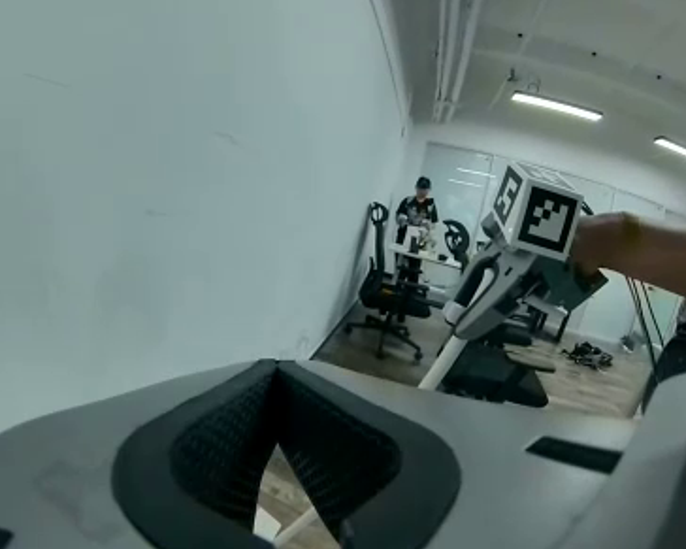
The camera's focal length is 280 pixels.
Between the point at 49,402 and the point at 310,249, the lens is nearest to the point at 49,402.
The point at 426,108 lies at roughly 416 centimeters from the camera.
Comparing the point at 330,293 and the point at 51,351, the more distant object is the point at 330,293.
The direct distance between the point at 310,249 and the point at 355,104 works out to 74 centimeters.
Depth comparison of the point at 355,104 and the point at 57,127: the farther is the point at 355,104.
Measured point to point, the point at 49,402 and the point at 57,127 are 42 centimeters apart.
